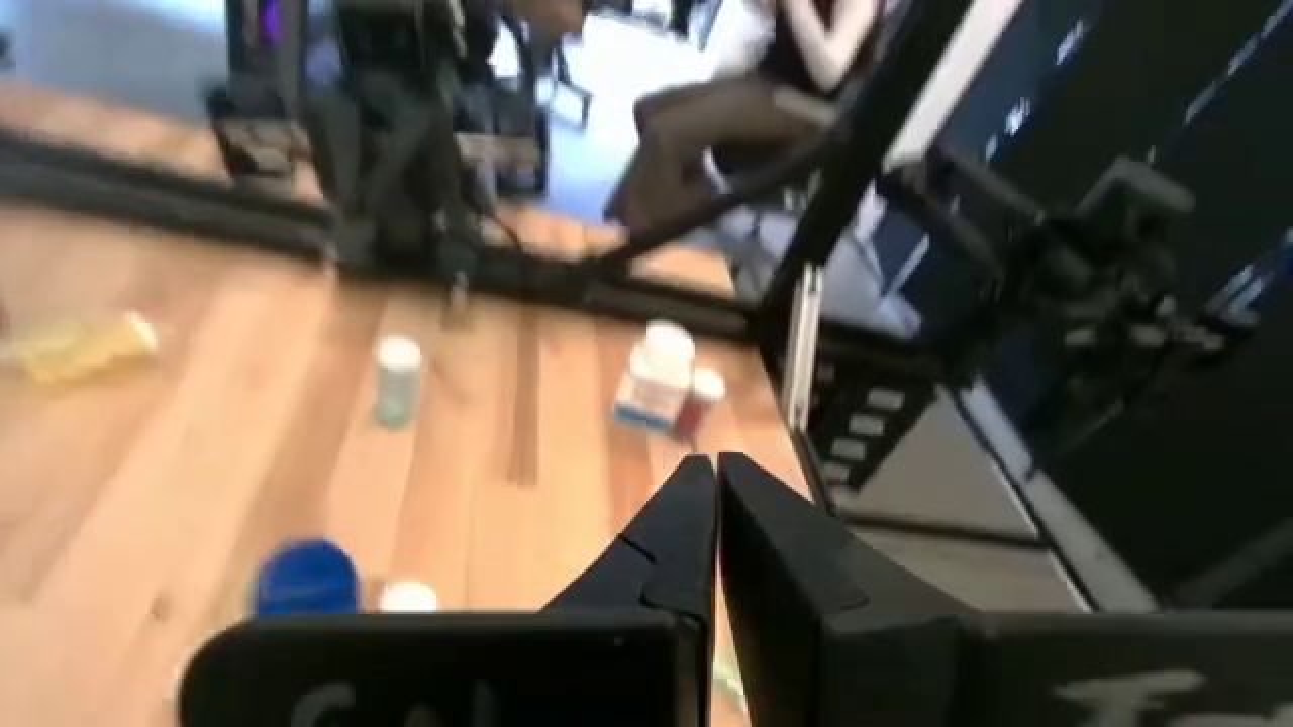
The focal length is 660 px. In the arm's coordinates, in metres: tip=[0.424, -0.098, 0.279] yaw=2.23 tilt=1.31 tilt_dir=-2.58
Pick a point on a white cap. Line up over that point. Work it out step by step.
White cap: at (407, 594)
Going straight down, the gripper lands: below the image
Gap right in the image ≈ -0.057 m
Gap up in the image ≈ 0.110 m
Image right, in the arm's axes = (cos(yaw), sin(yaw)) = (cos(2.23), sin(2.23)) = (-0.612, 0.790)
Image up, in the arm's axes = (-sin(yaw), cos(yaw)) = (-0.790, -0.612)
Move = gap right * image right + gap up * image up = -0.057 * (-0.612, 0.790) + 0.110 * (-0.790, -0.612) = (-0.052, -0.112) m
Target = tip + move = (0.424, -0.098) + (-0.052, -0.112) = (0.372, -0.210) m
Distance to move = sqrt((-0.052)^2 + (-0.112)^2) = 0.123 m
Already lined up (within 0.02 m)? 0.123 >= 0.02, so no
